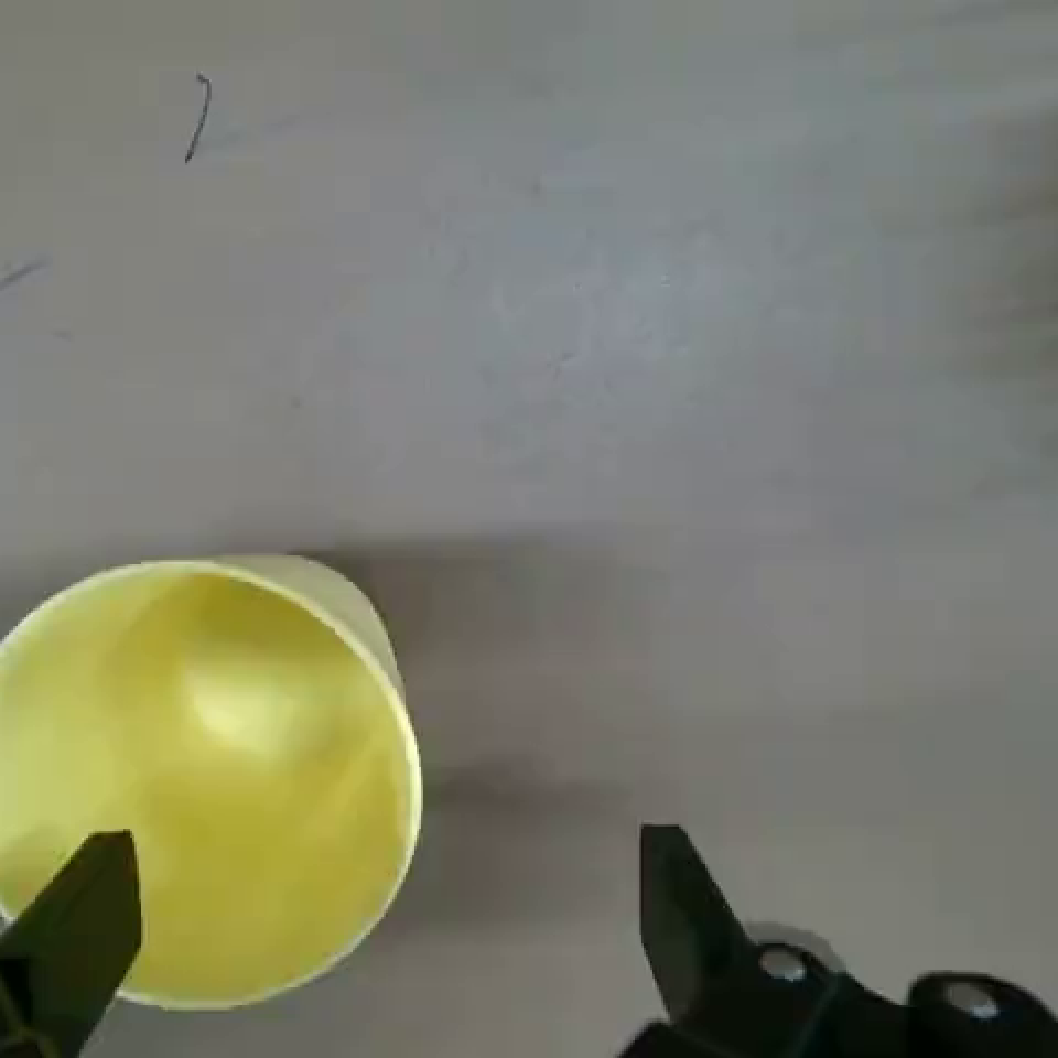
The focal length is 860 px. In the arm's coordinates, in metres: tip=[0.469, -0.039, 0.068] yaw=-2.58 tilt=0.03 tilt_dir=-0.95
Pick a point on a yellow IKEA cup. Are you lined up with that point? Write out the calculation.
Yellow IKEA cup: pixel (199, 706)
Going straight down, the gripper lands at: (396, 831)
Offset right in the picture ≈ -0.054 m
Offset up in the picture ≈ 0.007 m
Picture right, in the arm's axes = (cos(yaw), sin(yaw)) = (cos(-2.58), sin(-2.58)) = (-0.846, -0.533)
Picture up, in the arm's axes = (-sin(yaw), cos(yaw)) = (0.533, -0.846)
Move = offset right × picture right + offset up × picture up = -0.054 × (-0.846, -0.533) + 0.007 × (0.533, -0.846) = (0.049, 0.023) m
Target = tip + move = (0.469, -0.039) + (0.049, 0.023) = (0.518, -0.016) m
Length of the move = √(0.049² + 0.023²) = 0.054 m
Lined up (within 0.02 m)? 0.054 ≥ 0.02, so no
